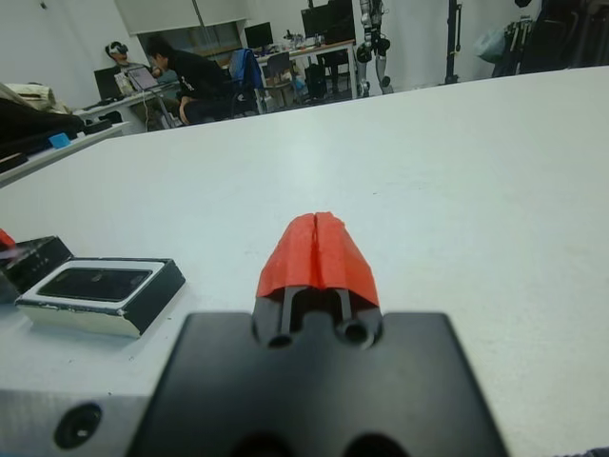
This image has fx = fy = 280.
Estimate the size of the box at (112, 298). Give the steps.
Physical size ≈ 10.9 cm
Endpoints: (18, 298), (173, 298)
Apparent size = 173 − 18 = 155 px
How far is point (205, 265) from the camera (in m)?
0.223
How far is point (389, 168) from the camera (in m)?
0.301
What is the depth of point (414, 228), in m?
0.209
